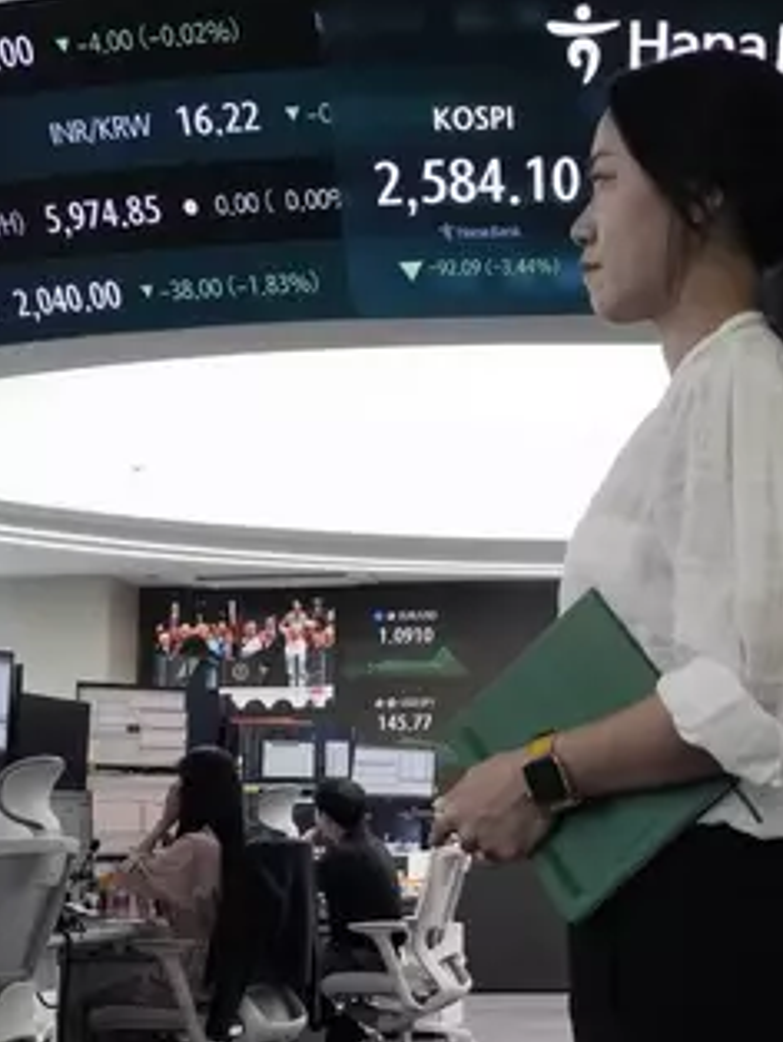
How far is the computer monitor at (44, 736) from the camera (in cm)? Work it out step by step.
Endpoints: (57, 697), (57, 789)
Real size ≈ 31.9 cm
Apparent size = 789 - 697 = 92 px
Focal length ≈ 1730 px
Depth = focal length × real size / apparent size = 1730 × 31.9 / 92 = 599.9 cm
